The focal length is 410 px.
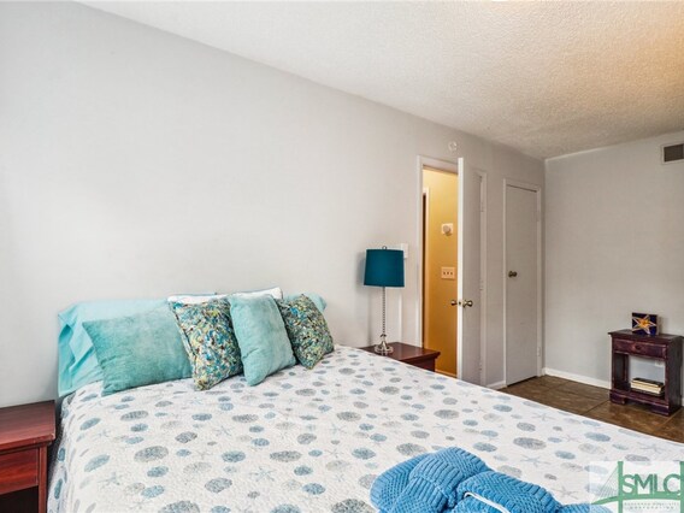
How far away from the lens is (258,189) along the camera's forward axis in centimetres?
256

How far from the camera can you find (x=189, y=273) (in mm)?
2276

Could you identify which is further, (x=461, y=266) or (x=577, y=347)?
(x=577, y=347)

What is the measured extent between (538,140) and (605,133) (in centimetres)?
56

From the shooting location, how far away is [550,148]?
4.50 m

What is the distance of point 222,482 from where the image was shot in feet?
3.28

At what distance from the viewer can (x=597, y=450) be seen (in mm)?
1210

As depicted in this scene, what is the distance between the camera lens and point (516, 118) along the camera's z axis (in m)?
3.58

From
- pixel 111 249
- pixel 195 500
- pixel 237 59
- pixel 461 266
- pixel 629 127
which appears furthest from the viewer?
pixel 629 127

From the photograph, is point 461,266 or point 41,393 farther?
point 461,266

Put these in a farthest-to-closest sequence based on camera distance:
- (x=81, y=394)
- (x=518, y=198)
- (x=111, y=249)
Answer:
(x=518, y=198) > (x=111, y=249) > (x=81, y=394)

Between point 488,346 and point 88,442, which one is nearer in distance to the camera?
point 88,442

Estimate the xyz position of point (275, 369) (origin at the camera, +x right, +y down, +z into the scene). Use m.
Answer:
(-0.31, 0.53, 1.89)

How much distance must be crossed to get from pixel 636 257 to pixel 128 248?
4.65 metres

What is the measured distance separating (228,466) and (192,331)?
0.84m

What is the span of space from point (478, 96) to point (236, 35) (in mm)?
1832

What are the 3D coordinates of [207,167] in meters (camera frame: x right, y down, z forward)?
(-0.79, -0.52, 2.34)

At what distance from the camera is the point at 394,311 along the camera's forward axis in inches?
131

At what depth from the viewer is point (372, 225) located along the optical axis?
3.21m

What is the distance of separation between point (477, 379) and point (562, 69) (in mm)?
2631

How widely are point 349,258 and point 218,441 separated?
77.1 inches

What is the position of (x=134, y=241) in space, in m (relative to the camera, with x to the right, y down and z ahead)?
(-1.09, -0.08, 2.09)

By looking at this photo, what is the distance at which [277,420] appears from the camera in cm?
139
